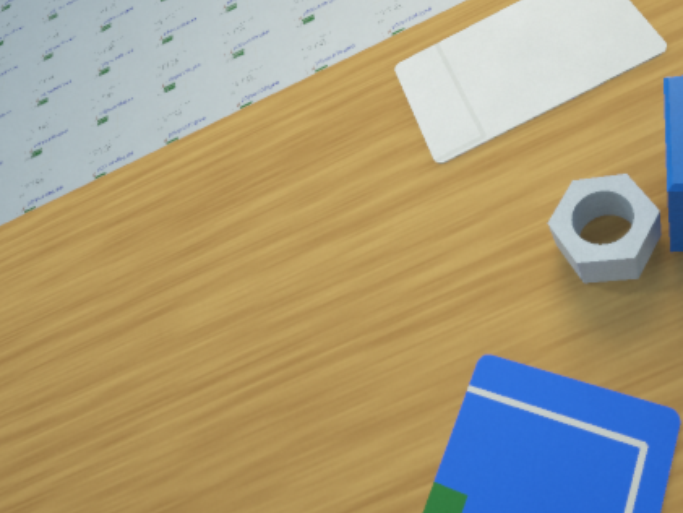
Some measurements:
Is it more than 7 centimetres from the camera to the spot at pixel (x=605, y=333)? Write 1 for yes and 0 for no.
1

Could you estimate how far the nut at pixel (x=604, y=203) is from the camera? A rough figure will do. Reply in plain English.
Somewhere near 16 centimetres.

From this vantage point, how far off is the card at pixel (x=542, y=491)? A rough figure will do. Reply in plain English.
15 centimetres.

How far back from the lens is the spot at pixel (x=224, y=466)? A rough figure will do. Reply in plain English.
Estimated at 19 centimetres.

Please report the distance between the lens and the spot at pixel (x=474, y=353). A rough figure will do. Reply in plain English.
The depth is 17 centimetres.

